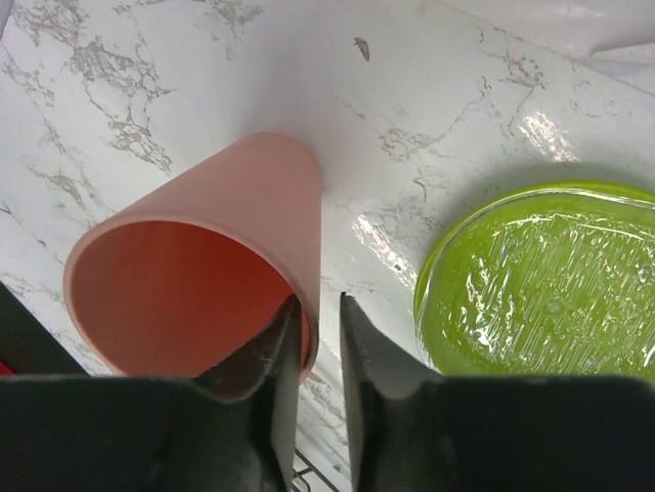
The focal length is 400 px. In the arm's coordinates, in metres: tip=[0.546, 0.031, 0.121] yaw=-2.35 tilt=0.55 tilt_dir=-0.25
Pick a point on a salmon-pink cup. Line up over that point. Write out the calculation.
Salmon-pink cup: pixel (178, 279)
Spot straight below the gripper: (373, 217)
Gap right in the image: about -0.068 m
Gap up in the image: about -0.004 m
Image right, in the arm's axes = (cos(yaw), sin(yaw)) = (cos(-2.35), sin(-2.35)) = (-0.703, -0.711)
Image up, in the arm's axes = (-sin(yaw), cos(yaw)) = (0.711, -0.703)
Move = gap right * image right + gap up * image up = -0.068 * (-0.703, -0.711) + (-0.004) * (0.711, -0.703) = (0.045, 0.051) m
Target = tip + move = (0.546, 0.031) + (0.045, 0.051) = (0.591, 0.082) m
Distance to move = sqrt(0.045^2 + 0.051^2) = 0.068 m
Lined up already (within 0.02 m)? 0.068 >= 0.02, so no
